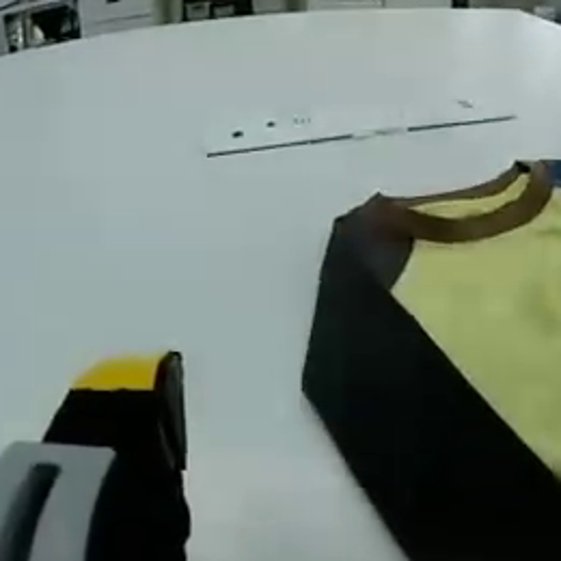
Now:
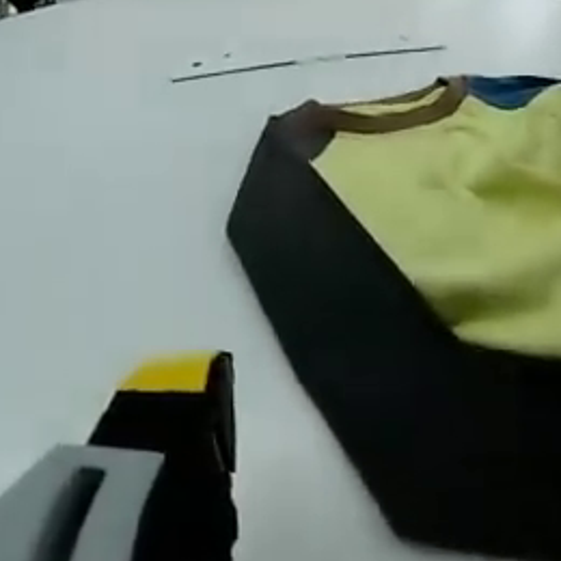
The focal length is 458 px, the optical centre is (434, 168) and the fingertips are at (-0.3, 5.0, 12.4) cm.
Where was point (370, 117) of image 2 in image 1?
[450, 221]
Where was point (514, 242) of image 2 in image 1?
out of view
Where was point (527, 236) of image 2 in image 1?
out of view
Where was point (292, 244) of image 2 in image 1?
[385, 402]
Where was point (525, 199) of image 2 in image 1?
out of view
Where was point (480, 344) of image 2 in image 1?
out of view
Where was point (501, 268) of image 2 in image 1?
out of view
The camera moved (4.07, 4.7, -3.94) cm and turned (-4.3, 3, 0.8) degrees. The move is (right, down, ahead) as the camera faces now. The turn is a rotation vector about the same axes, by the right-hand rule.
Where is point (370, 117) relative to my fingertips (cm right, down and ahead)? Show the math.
Same point in image 1: (450, 221)
Lens distortion: small
Without the rotation = (450, 221) rotated by (4.3, -3, -0.8) degrees = (426, 186)
Shift in y = 186 − 117 = 69 px
Pixels from centre = 186 − 168 = 18 px
Depth = (focal length × move down − pixels from centre × move ahead) ÷ shift = (458 × 4.7 − 18 × (-3.94)) ÷ 69 = (2152.6 − (-70.92)) ÷ 69 = 2223.52 ÷ 69 = 32.2 cm
Right of the camera = (x − centre x) × depth ÷ focal length = (370 − 434) × 32.2 ÷ 458 = -4.5 cm
Down from the camera = (y − centre y) × depth ÷ focal length = (117 − 168) × 32.2 ÷ 458 = -3.6 cm
Offset = (right, down, depth) − fingertips = (-4.5, -3.6, 32.2) − (-0.3, 5.0, 12.4) = (-4.2, -8.6, 19.8) cm
Between the fingers? no
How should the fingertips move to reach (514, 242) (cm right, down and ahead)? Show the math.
Same point in image 1: out of view, so can't triangulate
Depth by eye ≈ 22.5 cm
Right of the camera = (x − centre x) × depth ÷ focal length = (514 − 434) × 22.5 ÷ 458 = 3.9 cm
Down from the camera = (y − centre y) × depth ÷ focal length = (242 − 168) × 22.5 ÷ 458 = 3.6 cm
Offset = (right, down, depth) − fingertips = (3.9, 3.6, 22.5) − (-0.3, 5.0, 12.4) = (4.2, -1.4, 10.1) cm
Between the fingers? no
